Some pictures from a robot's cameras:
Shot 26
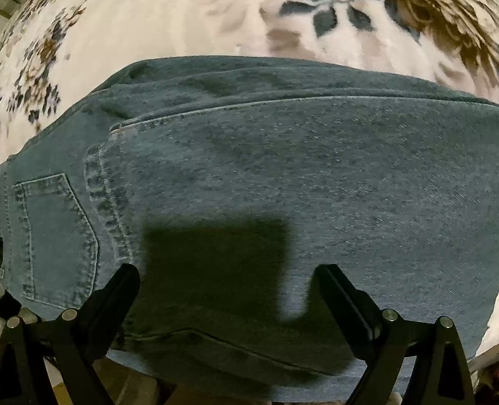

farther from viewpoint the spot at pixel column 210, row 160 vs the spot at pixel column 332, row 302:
spot at pixel column 210, row 160
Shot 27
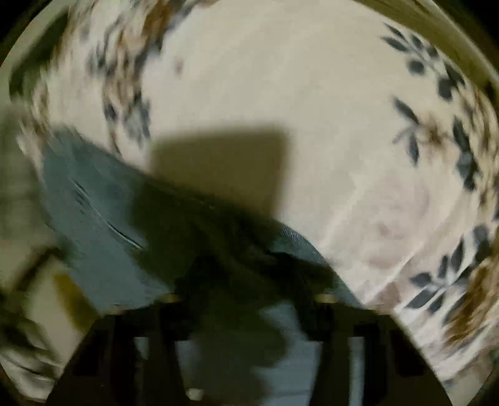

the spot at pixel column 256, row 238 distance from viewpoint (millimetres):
135
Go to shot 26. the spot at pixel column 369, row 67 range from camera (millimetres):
121
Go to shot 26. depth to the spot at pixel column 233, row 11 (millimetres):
136
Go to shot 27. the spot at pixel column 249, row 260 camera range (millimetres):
135
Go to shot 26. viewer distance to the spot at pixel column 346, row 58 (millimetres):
124
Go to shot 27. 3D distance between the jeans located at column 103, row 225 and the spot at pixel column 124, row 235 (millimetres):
40
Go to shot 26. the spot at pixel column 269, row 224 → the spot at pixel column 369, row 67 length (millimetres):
126
